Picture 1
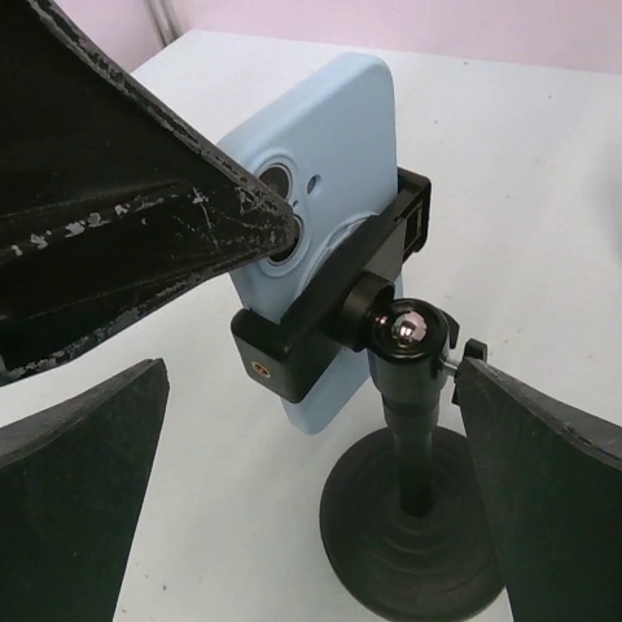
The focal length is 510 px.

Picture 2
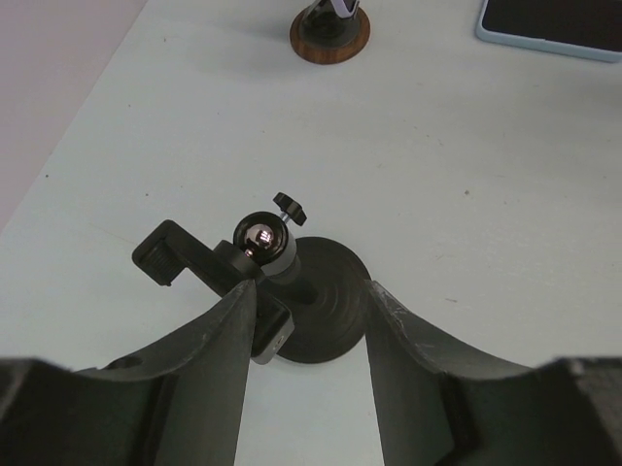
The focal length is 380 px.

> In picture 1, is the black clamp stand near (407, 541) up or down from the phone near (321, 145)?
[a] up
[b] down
[b]
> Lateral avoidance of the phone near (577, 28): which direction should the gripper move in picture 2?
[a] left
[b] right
[a]
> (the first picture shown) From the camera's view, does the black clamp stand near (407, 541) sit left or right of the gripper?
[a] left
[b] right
[b]
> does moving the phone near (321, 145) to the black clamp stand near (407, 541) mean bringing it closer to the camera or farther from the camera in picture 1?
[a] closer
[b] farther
[b]
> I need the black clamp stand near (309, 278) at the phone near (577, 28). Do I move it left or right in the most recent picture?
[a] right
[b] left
[a]
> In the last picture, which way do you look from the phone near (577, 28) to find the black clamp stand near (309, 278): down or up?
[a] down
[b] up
[a]
